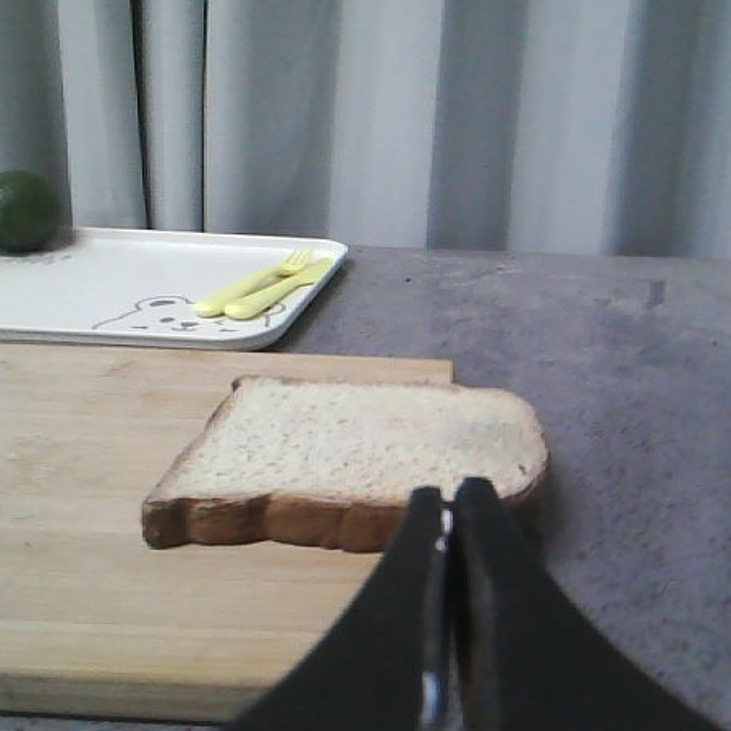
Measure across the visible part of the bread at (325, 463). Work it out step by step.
Real size: about 13.4 cm
Opposite edges: (176, 461), (544, 468)
Size in pixels = sqrt((544 - 176)^2 + (468 - 461)^2) = 368 px
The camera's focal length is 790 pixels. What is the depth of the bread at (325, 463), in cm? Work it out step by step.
Depth = focal length * real size / size in pixels = 790 * 13.4 / 368 = 28.8 cm
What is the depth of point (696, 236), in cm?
77.4
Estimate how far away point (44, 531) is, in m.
0.278
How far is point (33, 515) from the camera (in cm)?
28.7
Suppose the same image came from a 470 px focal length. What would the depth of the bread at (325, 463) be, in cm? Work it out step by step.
Depth = focal length * real size / size in pixels = 470 * 13.4 / 368 = 17.1 cm
